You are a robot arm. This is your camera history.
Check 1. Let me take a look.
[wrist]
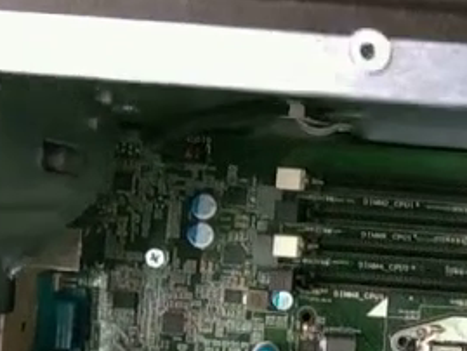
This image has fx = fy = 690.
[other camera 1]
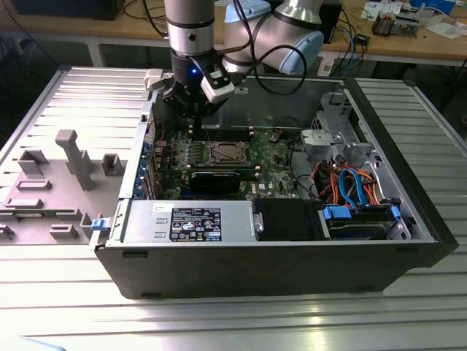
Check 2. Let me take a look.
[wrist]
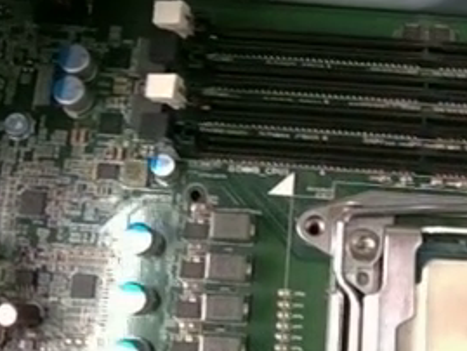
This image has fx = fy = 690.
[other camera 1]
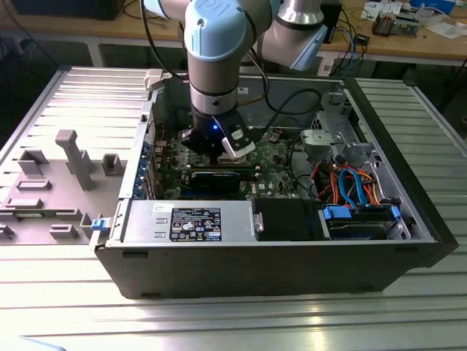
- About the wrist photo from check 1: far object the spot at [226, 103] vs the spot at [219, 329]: spot at [219, 329]
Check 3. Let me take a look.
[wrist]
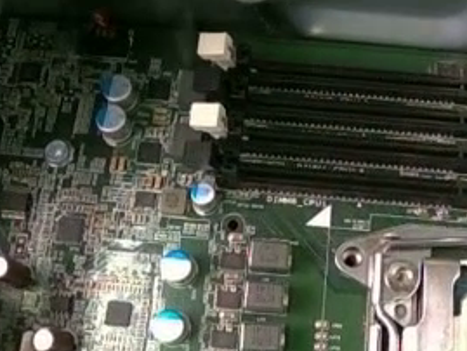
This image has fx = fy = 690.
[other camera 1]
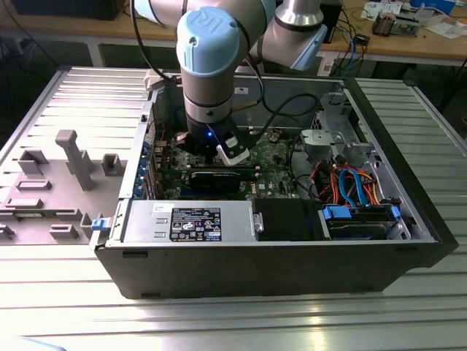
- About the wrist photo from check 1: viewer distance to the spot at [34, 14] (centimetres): 7.7
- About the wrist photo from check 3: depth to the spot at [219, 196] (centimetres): 18.6
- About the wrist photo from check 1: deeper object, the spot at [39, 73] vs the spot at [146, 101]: spot at [146, 101]
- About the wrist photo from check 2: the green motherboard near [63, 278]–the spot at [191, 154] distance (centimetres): 4.7
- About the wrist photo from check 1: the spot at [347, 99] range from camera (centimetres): 7.6
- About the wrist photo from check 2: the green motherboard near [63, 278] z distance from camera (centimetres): 18.4
